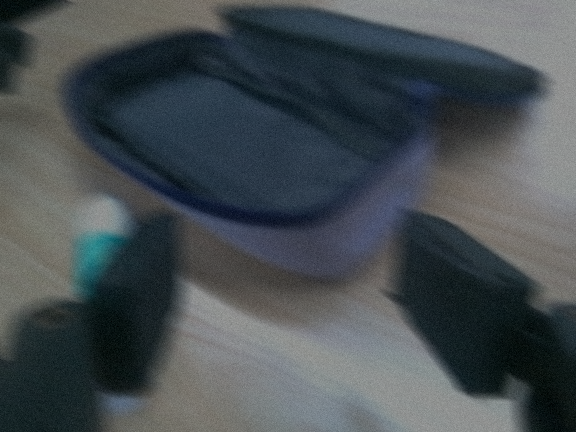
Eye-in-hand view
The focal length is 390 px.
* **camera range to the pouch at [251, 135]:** 240 mm
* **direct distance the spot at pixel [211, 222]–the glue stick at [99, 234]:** 56 mm
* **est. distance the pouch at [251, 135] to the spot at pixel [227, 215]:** 104 mm
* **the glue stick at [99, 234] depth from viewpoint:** 169 mm
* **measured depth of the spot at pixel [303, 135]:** 236 mm
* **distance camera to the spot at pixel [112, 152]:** 212 mm
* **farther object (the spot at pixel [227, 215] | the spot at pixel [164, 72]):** the spot at pixel [164, 72]
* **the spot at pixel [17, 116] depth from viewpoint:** 297 mm
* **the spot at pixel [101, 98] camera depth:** 257 mm
